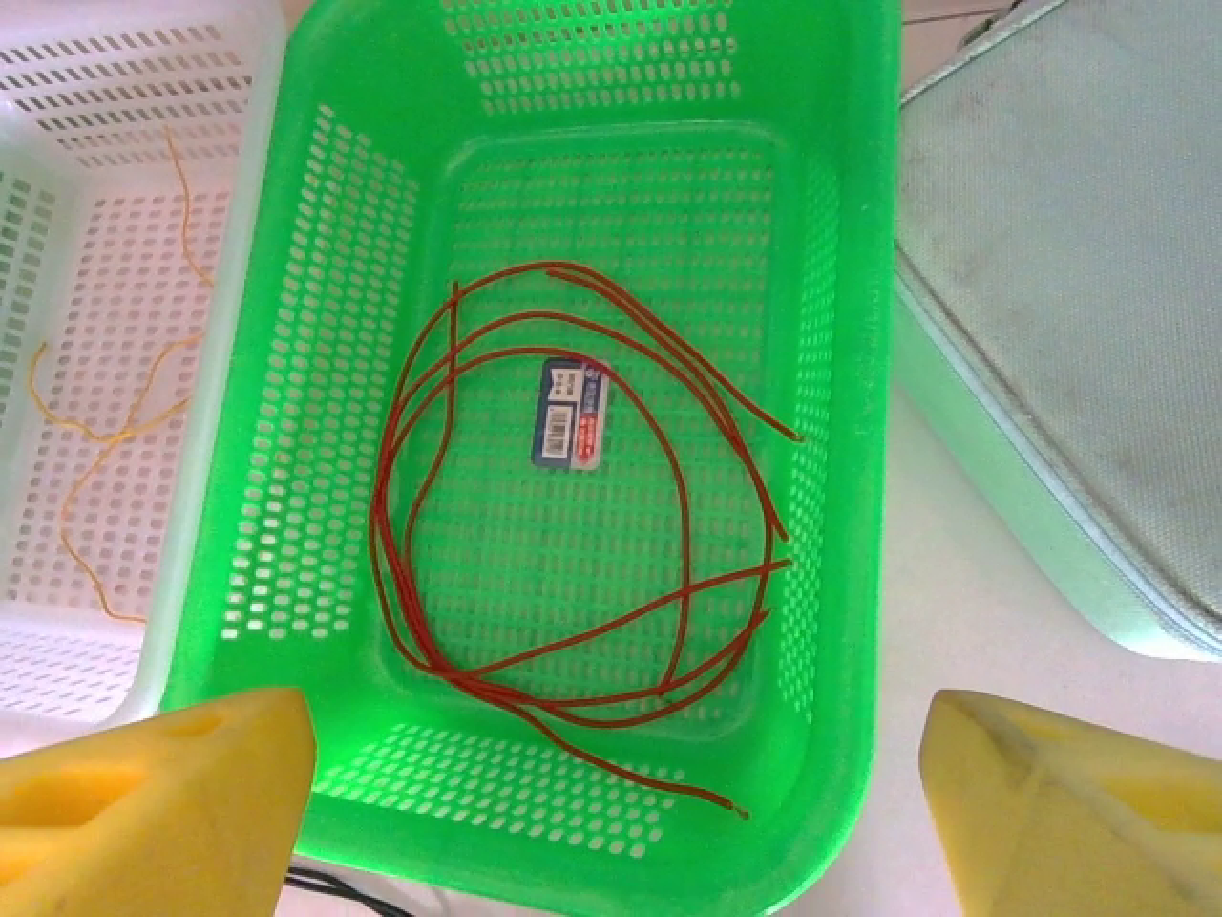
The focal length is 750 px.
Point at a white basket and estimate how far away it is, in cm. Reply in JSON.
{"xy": [100, 285], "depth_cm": 46.1}
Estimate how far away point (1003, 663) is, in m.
0.305
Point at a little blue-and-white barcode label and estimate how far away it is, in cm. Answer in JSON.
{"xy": [569, 419], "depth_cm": 36.6}
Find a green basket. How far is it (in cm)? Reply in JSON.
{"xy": [690, 148], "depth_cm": 37.8}
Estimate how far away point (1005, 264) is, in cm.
25.1
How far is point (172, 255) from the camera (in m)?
0.450
